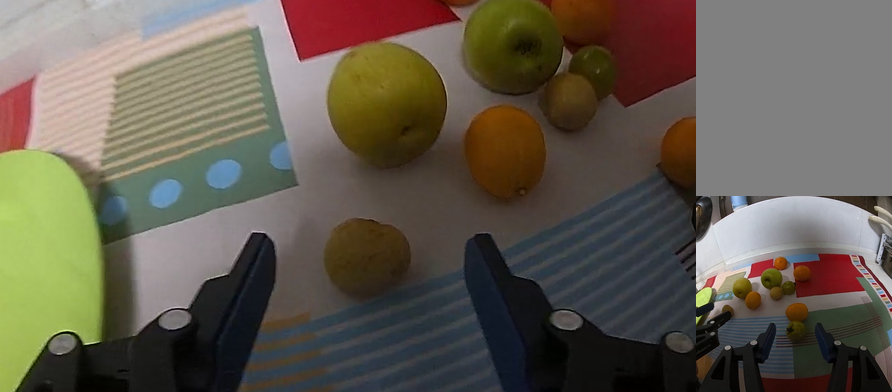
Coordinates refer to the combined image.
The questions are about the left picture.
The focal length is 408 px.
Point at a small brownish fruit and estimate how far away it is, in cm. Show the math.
Pixel: (366, 257)
Edges: (323, 258), (411, 258)
Span in the image = 411 − 323 = 88 px
Real span ≈ 2.9 cm
Depth = focal length × real span / span in the image = 408 × 2.9 / 88 = 13.4 cm
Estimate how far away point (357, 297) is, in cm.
13.8
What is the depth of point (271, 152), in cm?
18.8
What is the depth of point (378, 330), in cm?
12.9
